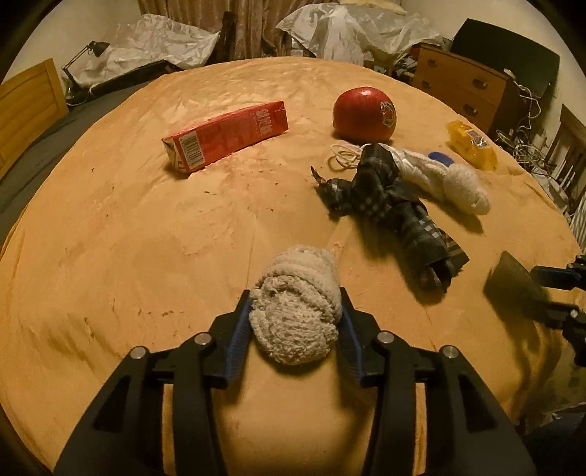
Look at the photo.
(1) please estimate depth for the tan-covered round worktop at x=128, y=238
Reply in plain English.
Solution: In camera coordinates, the tan-covered round worktop at x=128, y=238 has a depth of 5.5 inches.
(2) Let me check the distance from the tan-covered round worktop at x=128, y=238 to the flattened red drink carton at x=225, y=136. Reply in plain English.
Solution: A straight line from the tan-covered round worktop at x=128, y=238 to the flattened red drink carton at x=225, y=136 would be 5.1 inches long.
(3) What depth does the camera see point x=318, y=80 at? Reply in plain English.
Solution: The depth of point x=318, y=80 is 20.0 inches.
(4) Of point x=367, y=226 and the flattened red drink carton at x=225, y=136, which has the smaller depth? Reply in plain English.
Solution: In the comparison between point x=367, y=226 and the flattened red drink carton at x=225, y=136, the closer to the camera is point x=367, y=226.
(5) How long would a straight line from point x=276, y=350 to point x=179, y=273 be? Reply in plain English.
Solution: Point x=276, y=350 and point x=179, y=273 are 3.0 inches apart.
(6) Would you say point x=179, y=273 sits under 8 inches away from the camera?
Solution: yes
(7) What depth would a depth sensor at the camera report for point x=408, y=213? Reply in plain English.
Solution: Point x=408, y=213 is at a depth of 5.5 inches.
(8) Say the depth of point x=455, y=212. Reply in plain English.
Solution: From the viewpoint of this photo, point x=455, y=212 is 7.2 inches away.
